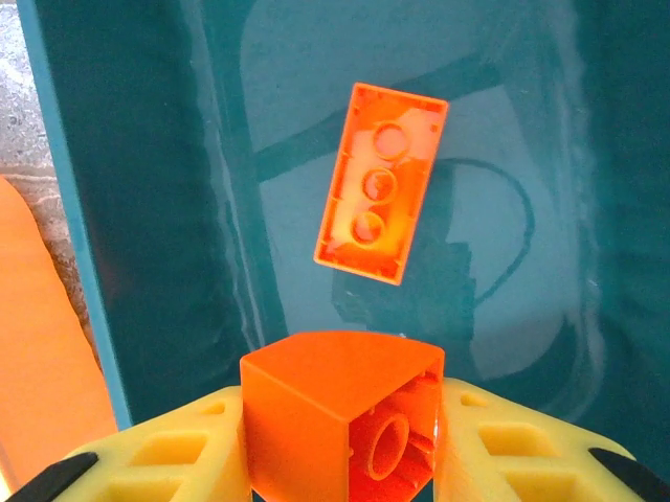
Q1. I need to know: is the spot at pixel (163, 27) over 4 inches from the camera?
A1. Yes

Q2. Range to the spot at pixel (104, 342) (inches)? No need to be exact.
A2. ~4 inches

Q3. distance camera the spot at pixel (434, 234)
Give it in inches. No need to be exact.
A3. ~6 inches

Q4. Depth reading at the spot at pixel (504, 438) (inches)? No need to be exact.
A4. ~3 inches

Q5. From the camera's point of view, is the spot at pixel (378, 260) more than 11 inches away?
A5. No

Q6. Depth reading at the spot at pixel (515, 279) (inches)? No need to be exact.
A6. ~6 inches

